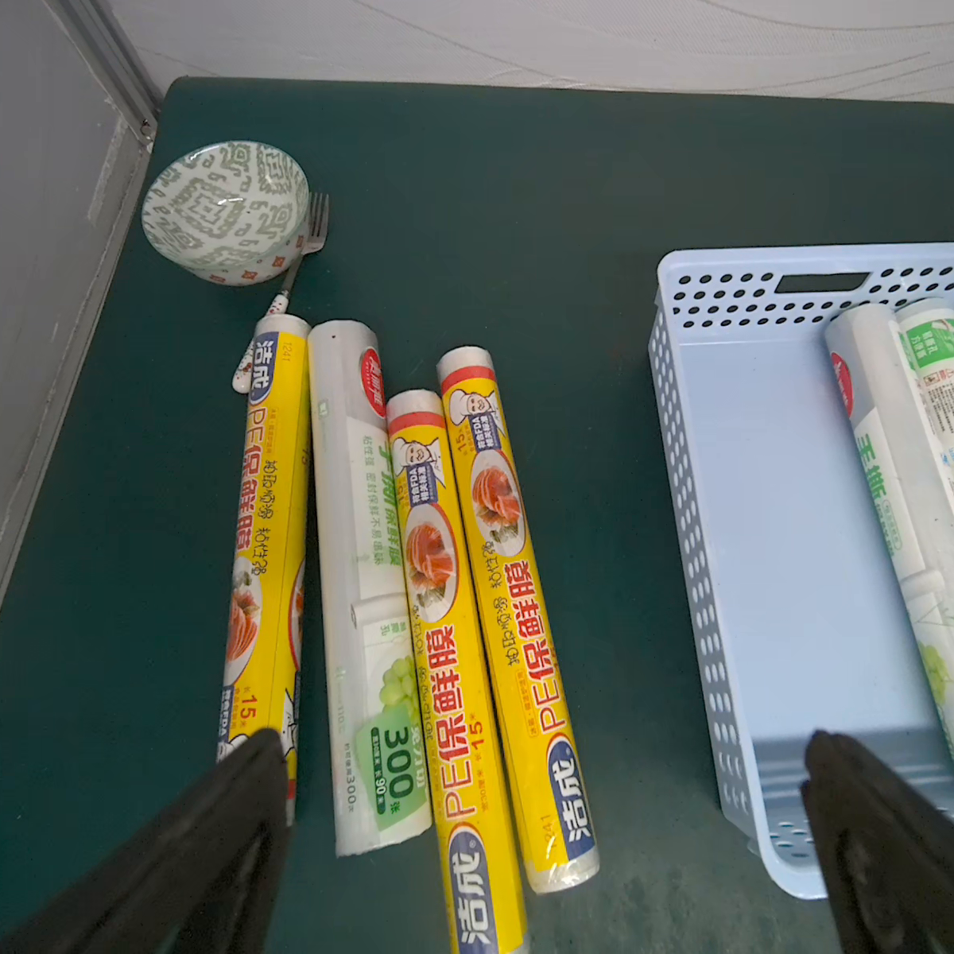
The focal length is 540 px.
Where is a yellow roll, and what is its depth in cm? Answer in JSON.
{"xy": [485, 896], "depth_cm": 25.9}
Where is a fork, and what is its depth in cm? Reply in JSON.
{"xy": [278, 303], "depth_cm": 42.0}
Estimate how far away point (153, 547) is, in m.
0.354
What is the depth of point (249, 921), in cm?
8.2
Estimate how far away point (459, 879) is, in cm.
26.3
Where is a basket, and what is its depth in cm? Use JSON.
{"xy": [803, 634], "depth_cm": 34.5}
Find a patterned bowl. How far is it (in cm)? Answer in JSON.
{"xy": [225, 207], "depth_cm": 44.9}
